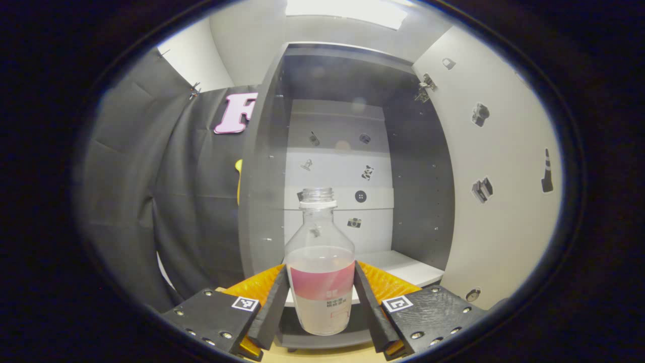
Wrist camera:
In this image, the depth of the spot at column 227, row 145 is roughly 71 cm.
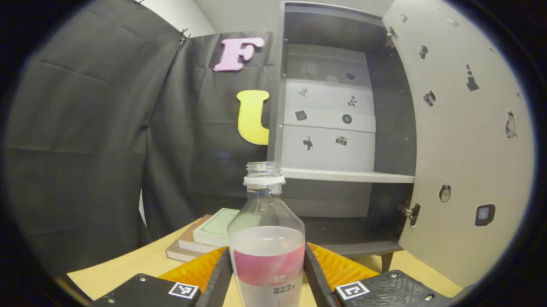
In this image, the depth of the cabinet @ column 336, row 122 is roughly 66 cm.
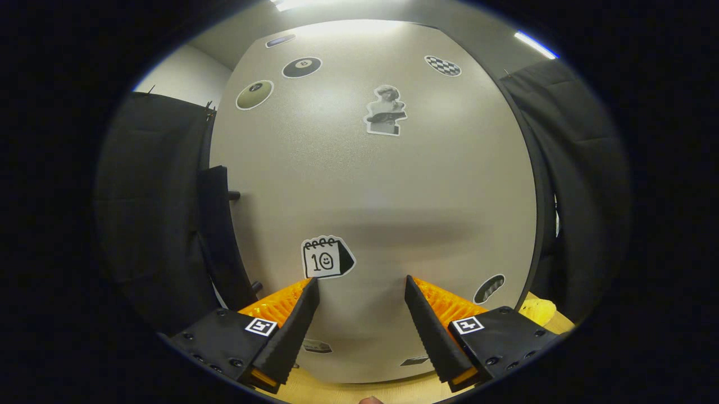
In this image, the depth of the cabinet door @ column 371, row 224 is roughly 13 cm.
